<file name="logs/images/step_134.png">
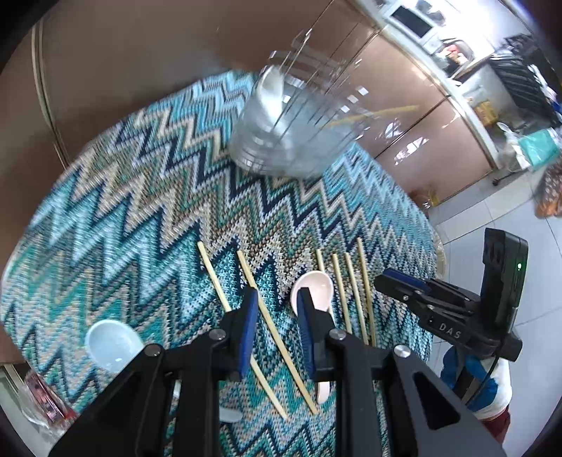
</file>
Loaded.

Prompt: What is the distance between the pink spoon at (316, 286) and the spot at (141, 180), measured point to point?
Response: 22.3 cm

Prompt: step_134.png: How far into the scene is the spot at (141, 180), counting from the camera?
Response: 19.6 cm

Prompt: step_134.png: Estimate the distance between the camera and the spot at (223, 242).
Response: 21.5 cm

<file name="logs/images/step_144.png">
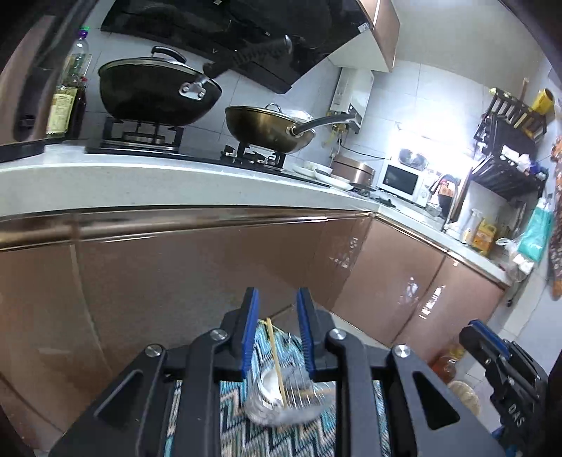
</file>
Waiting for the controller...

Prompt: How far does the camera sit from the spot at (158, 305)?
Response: 27.6 cm

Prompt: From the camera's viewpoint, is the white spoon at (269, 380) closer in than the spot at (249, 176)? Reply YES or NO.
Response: YES

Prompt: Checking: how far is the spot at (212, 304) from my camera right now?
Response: 37.6 cm

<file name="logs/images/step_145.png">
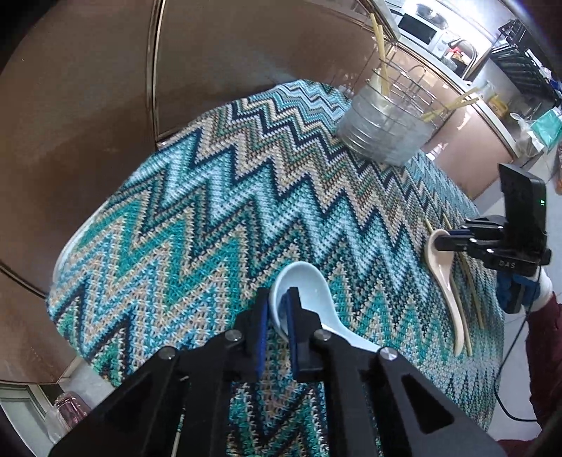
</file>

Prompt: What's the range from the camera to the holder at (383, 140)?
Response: 23.9 cm

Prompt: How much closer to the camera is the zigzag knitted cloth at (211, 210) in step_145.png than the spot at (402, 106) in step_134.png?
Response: 63.7 cm

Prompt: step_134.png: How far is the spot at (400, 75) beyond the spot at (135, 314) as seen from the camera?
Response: 52.7 cm

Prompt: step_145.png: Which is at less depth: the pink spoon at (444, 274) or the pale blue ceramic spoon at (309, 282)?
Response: The pale blue ceramic spoon

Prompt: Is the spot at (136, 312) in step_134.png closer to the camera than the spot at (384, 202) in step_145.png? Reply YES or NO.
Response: YES

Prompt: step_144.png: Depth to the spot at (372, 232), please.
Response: 107.3 cm

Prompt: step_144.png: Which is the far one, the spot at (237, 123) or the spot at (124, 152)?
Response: The spot at (237, 123)

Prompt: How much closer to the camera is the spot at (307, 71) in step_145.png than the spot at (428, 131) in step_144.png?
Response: 82.6 cm

